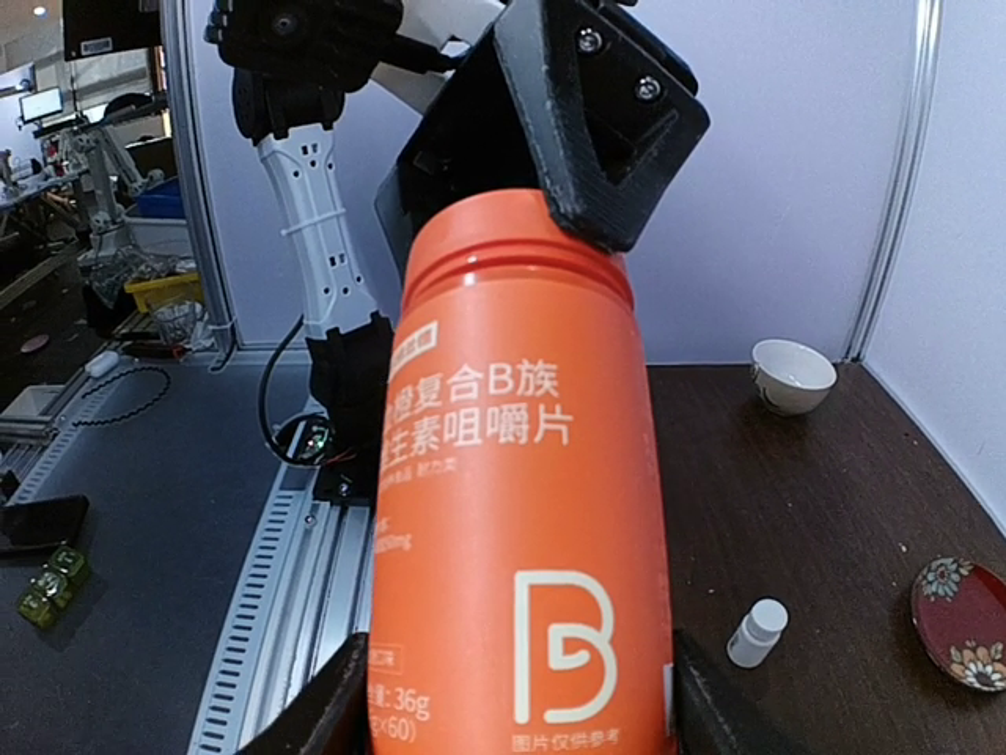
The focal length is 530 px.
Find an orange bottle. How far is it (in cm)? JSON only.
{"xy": [522, 629], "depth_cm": 6.2}
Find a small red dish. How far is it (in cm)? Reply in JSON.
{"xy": [948, 598], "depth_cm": 36.5}
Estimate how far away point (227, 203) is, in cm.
63.1
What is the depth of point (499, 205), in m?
0.097
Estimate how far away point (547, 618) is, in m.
0.063
